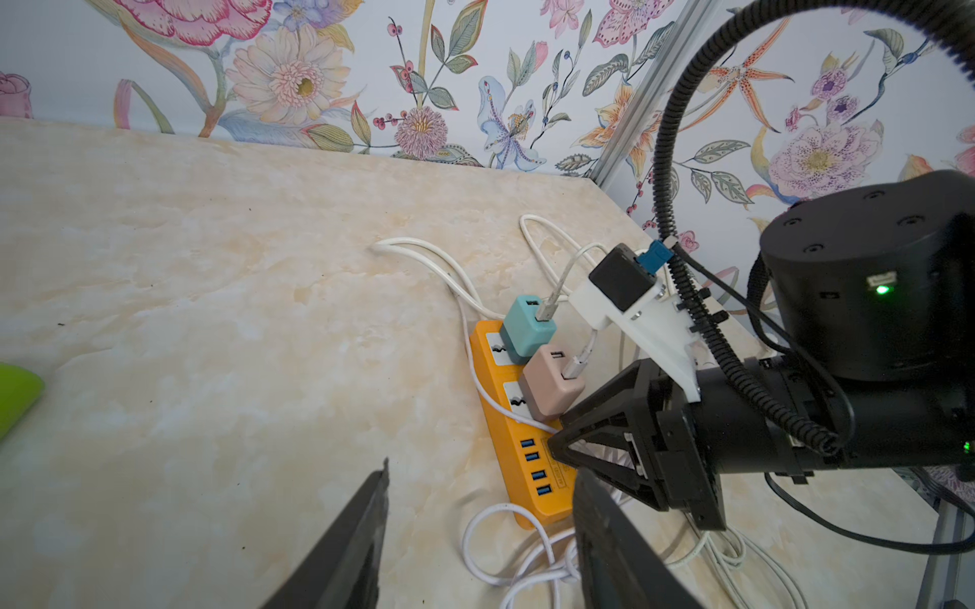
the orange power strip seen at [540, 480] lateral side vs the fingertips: right
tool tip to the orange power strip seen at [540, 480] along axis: 9.3 cm
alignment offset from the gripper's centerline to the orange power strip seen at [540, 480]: right 3.9 cm, then down 12.2 cm
